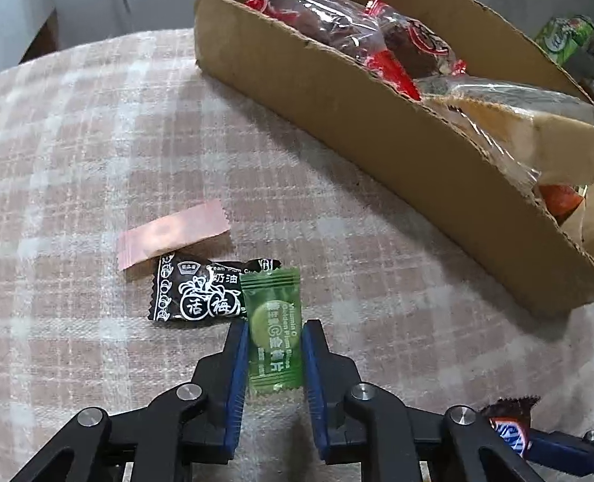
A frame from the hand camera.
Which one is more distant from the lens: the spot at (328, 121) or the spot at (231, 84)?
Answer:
the spot at (231, 84)
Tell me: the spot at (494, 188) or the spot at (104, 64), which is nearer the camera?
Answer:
the spot at (494, 188)
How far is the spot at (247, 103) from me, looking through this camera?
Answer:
6.5 inches
